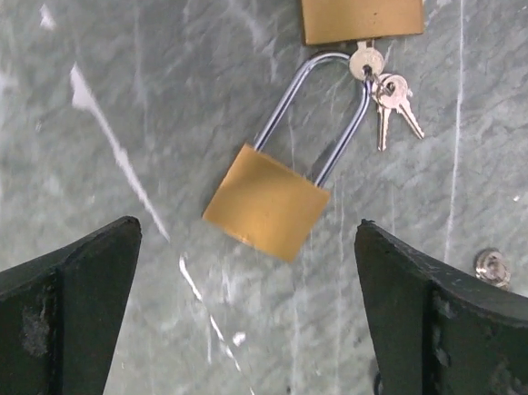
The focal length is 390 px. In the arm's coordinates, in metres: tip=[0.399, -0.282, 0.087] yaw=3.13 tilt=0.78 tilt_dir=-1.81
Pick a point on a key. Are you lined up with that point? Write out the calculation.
Key: at (366, 58)
Going straight down, the gripper lands at: (227, 198)
Error right in the image ≈ 0.075 m
Error up in the image ≈ 0.074 m
Image right, in the arm's axes = (cos(yaw), sin(yaw)) = (cos(3.13), sin(3.13)) = (-1.000, 0.012)
Image up, in the arm's axes = (-sin(yaw), cos(yaw)) = (-0.012, -1.000)
Move = error right × image right + error up × image up = 0.075 × (-1.000, 0.012) + 0.074 × (-0.012, -1.000) = (-0.076, -0.073) m
Target = tip + move = (0.399, -0.282) + (-0.076, -0.073) = (0.323, -0.355) m
Length of the move = √((-0.076)² + (-0.073)²) = 0.105 m
Lined up (within 0.02 m)? 0.105 ≥ 0.02, so no
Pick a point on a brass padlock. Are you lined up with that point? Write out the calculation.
Brass padlock: at (267, 204)
Going straight down, the gripper lands at: (227, 198)
Error right in the image ≈ 0.021 m
Error up in the image ≈ -0.004 m
Image right, in the arm's axes = (cos(yaw), sin(yaw)) = (cos(3.13), sin(3.13)) = (-1.000, 0.012)
Image up, in the arm's axes = (-sin(yaw), cos(yaw)) = (-0.012, -1.000)
Move = error right × image right + error up × image up = 0.021 × (-1.000, 0.012) + (-0.004) × (-0.012, -1.000) = (-0.021, 0.004) m
Target = tip + move = (0.399, -0.282) + (-0.021, 0.004) = (0.378, -0.278) m
Length of the move = √((-0.021)² + 0.004²) = 0.021 m
Lined up (within 0.02 m)? 0.021 ≥ 0.02, so no
